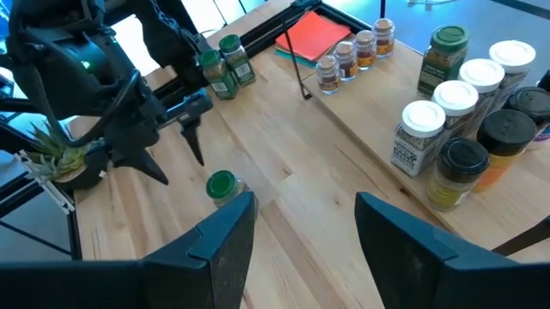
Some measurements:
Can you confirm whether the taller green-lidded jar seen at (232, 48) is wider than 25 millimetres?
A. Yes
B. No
A
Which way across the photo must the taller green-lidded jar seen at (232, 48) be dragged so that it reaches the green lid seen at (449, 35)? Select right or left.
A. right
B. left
A
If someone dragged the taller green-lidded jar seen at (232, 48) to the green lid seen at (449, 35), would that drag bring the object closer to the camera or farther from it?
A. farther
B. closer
B
